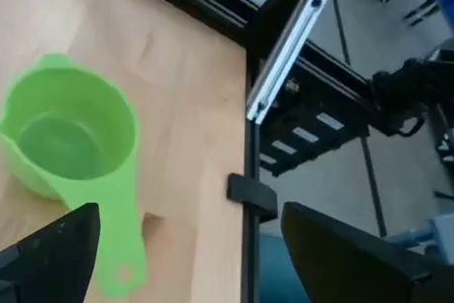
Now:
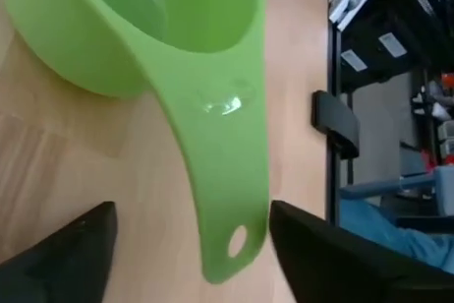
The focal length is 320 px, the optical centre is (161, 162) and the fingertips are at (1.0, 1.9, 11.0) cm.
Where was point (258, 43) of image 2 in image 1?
[132, 167]
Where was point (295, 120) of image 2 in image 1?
[213, 194]
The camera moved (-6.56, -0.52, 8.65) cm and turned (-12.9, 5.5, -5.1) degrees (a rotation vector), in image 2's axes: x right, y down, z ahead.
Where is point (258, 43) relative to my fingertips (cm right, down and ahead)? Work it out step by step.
In image 1: (132, 167)
Lens distortion: small
Corrected for the turn = (132, 167) rotated by (12.9, -5.5, 5.1) degrees = (102, 89)
Parallax in x = 102 − 258 = -156 px
Pixels from centre = 102 − 161 = -59 px
Depth = (focal length × move right − pixels from centre × move ahead) / parallax = (320 × (-6.56) − (-59) × 8.65) / (-156) = (-2099.2 − (-510.35)) / (-156) = -1588.85 / (-156) = 10.2 cm
Right of the camera = (x − centre x) × depth / focal length = (258 − 161) × 10.2 / 320 = 3.1 cm
Down from the camera = (y − centre y) × depth / focal length = (43 − 162) × 10.2 / 320 = -3.8 cm
Offset = (right, down, depth) − fingertips = (3.1, -3.8, 10.2) − (1.0, 1.9, 11.0) = (2.1, -5.7, -0.8) cm
Is that point where the fingertips would close? no
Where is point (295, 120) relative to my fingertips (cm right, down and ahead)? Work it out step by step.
In image 1: (213, 194)
Lens distortion: small
Corrected for the turn = (213, 194) rotated by (12.9, -5.5, 5.1) degrees = (182, 125)
Parallax in x = 182 − 295 = -113 px
Pixels from centre = 182 − 161 = 21 px
Depth = (focal length × move right − pixels from centre × move ahead) / parallax = (320 × (-6.56) − 21 × 8.65) / (-113) = (-2099.2 − 181.65) / (-113) = -2280.85 / (-113) = 20.2 cm
Right of the camera = (x − centre x) × depth / focal length = (295 − 161) × 20.2 / 320 = 8.5 cm
Down from the camera = (y − centre y) × depth / focal length = (120 − 162) × 20.2 / 320 = -2.7 cm
Offset = (right, down, depth) − fingertips = (8.5, -2.7, 20.2) − (1.0, 1.9, 11.0) = (7.5, -4.6, 9.2) cm
Is that point where the fingertips would close? no
